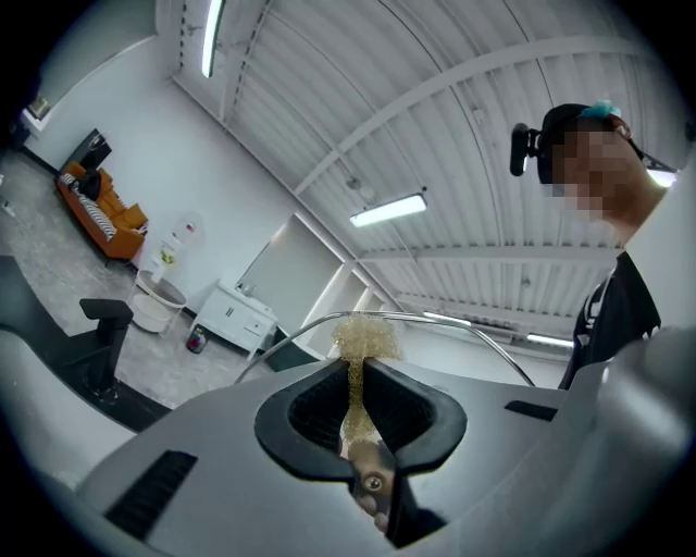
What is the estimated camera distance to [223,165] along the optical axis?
2.007 metres

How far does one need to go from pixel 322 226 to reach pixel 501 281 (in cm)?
346.1

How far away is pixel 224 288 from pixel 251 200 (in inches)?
62.10

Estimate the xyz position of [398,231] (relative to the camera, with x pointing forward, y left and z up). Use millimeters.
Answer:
(2559, -722, 742)

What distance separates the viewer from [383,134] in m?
1.371

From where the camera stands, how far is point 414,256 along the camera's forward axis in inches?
104.02

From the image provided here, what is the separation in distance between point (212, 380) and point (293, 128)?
3135 mm

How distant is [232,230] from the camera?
2276 mm

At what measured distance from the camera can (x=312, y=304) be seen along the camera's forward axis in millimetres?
3412

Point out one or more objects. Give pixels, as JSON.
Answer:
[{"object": "sponge", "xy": [364, 337]}]

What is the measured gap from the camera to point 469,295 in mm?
2902

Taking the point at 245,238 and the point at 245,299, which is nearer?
the point at 245,299

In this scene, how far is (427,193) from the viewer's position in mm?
1727

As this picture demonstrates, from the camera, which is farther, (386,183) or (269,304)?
(269,304)

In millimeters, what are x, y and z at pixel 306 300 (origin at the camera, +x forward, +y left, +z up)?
(3306, 982, -490)

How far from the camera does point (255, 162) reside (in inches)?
91.92

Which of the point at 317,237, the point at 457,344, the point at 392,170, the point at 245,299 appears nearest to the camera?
the point at 392,170

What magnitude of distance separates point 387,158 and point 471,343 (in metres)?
4.612
